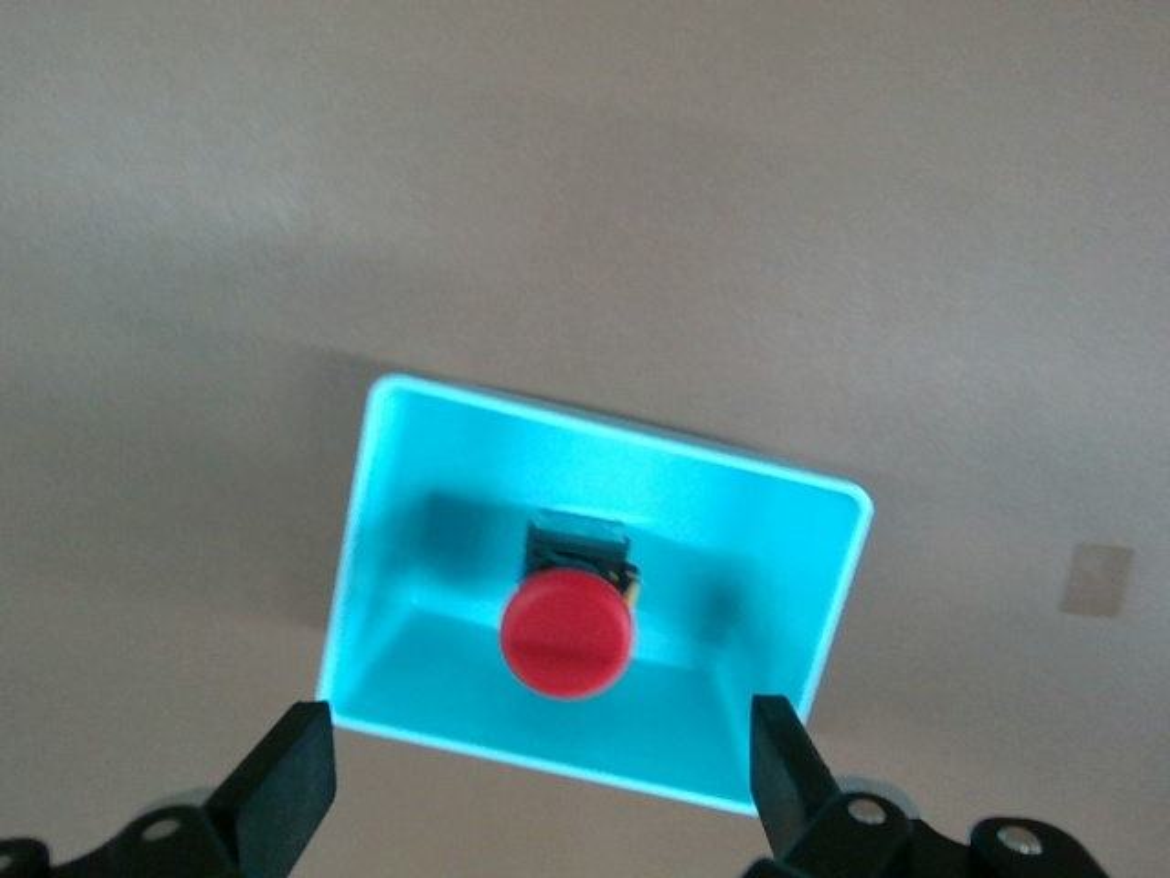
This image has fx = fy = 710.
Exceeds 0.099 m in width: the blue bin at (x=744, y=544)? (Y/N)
Y

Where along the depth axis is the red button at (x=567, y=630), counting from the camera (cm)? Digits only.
19.5

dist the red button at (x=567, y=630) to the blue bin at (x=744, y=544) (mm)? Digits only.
100

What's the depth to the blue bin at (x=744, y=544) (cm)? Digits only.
27.0

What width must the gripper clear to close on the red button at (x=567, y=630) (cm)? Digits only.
3.6

